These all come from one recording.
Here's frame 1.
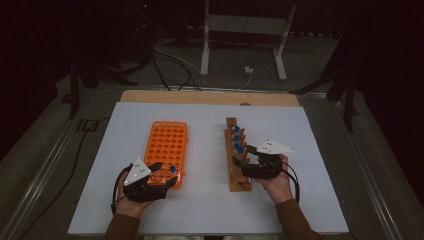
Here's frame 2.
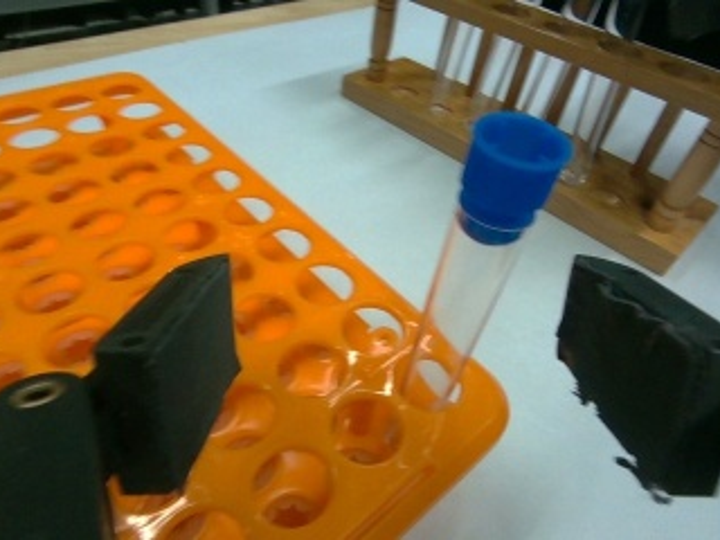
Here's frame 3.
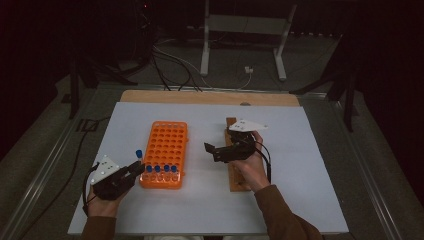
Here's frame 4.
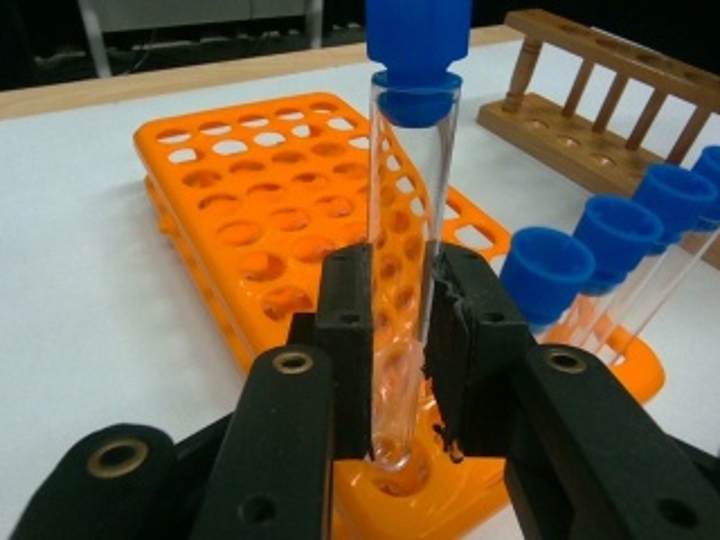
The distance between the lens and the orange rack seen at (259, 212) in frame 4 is 213 mm.
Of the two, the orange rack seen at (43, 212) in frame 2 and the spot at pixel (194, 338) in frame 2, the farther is the orange rack seen at (43, 212) in frame 2.
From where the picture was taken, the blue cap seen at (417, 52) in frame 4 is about 62 mm away.
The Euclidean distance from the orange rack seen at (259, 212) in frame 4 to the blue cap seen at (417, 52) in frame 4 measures 160 mm.
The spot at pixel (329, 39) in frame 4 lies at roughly 2294 mm from the camera.
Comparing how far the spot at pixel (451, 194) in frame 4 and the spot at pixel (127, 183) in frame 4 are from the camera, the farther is the spot at pixel (127, 183) in frame 4.
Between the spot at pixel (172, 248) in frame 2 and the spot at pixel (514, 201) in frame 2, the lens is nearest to the spot at pixel (514, 201) in frame 2.
